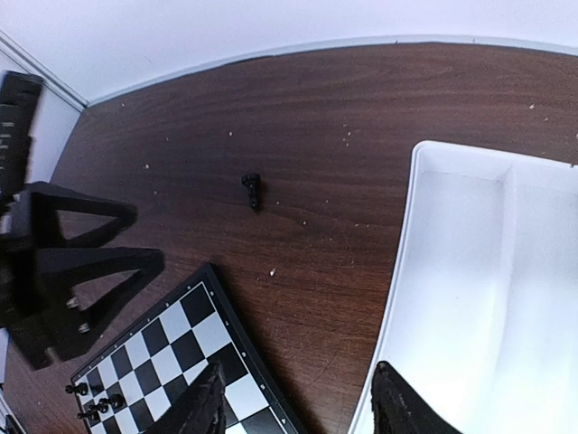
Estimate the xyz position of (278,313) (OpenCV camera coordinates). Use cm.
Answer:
(-1.3, 8.5, 25.5)

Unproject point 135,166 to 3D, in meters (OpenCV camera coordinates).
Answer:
(-0.232, -0.070, 0.405)

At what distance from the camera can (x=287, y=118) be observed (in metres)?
0.332

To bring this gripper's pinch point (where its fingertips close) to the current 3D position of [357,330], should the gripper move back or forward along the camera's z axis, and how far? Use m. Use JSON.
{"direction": "forward", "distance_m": 0.136}

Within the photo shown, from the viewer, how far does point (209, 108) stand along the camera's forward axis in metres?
0.389

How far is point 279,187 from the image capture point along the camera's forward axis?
30.2cm

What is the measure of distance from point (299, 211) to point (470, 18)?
0.317 metres

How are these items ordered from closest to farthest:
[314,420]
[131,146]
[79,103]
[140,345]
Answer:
[314,420] → [140,345] → [131,146] → [79,103]

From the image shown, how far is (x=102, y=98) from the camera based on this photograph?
571 mm

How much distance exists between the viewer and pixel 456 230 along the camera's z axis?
0.735ft

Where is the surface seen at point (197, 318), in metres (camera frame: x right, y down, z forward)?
(-0.088, 0.096, 0.262)

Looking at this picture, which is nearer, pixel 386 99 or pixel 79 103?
pixel 386 99

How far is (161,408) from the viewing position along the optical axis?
23.9cm

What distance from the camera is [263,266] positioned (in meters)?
0.277

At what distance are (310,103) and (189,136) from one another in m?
0.167

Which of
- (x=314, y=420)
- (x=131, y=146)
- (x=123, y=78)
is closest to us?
(x=314, y=420)

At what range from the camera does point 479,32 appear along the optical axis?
0.290 m

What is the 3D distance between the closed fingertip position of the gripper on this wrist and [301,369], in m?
0.156

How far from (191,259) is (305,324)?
14.0 cm

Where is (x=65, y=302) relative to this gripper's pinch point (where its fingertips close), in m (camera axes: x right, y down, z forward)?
(-0.114, -0.011, 0.026)

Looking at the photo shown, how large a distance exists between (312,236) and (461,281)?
0.434 ft

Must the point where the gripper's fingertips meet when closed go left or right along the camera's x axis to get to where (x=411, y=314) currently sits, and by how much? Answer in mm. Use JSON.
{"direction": "right", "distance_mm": 89}

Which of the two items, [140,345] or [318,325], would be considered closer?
[318,325]

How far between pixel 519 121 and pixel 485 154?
9.6 cm

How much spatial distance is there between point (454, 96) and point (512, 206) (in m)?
0.139

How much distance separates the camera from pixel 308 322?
244 mm

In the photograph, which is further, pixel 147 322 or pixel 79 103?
pixel 79 103
